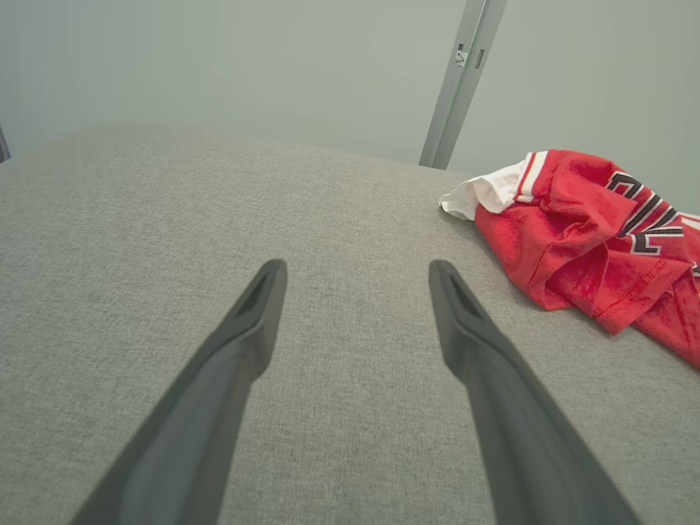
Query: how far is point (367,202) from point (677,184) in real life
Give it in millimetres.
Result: 916
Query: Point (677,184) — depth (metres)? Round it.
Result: 0.83
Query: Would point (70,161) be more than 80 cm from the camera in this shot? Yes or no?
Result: no
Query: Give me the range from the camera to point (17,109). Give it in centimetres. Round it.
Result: 76
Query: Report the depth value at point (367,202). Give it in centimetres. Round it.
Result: 35
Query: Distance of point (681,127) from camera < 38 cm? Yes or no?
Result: no
